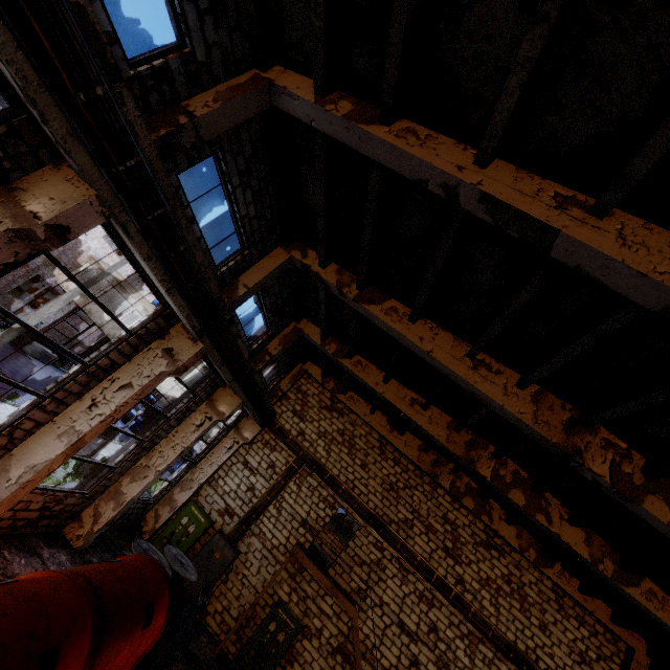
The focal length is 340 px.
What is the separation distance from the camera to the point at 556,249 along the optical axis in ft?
15.0

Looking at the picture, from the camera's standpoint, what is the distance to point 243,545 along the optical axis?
14156mm

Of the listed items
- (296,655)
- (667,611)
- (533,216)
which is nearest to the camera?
(533,216)

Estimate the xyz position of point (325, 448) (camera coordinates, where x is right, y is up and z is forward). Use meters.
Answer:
(-0.48, -5.47, 16.14)

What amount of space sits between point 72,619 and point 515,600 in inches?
608

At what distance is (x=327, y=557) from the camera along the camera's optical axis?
1961 cm

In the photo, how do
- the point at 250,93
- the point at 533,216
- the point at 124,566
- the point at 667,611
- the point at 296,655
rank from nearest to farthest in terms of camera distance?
the point at 533,216 < the point at 250,93 < the point at 124,566 < the point at 667,611 < the point at 296,655

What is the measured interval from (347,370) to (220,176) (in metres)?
8.39

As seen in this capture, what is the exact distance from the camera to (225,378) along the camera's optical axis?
10594mm

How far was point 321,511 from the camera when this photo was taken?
14.9 m

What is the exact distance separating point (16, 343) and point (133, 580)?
2351 centimetres

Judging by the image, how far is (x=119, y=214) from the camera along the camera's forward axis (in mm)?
4891

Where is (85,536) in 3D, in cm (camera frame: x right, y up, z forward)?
(-760, -614, 1020)

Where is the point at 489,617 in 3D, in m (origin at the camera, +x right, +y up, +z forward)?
(6.10, -11.15, 13.23)

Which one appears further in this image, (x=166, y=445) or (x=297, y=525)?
(x=297, y=525)

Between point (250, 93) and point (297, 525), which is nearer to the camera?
point (250, 93)

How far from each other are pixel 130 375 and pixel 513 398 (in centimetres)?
914

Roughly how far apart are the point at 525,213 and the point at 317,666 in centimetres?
1631

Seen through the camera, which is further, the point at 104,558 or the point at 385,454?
the point at 385,454

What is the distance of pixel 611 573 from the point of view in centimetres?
1011

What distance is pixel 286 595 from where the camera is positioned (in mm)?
13398

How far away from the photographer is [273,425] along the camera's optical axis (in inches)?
651

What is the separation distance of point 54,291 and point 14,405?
20435 mm
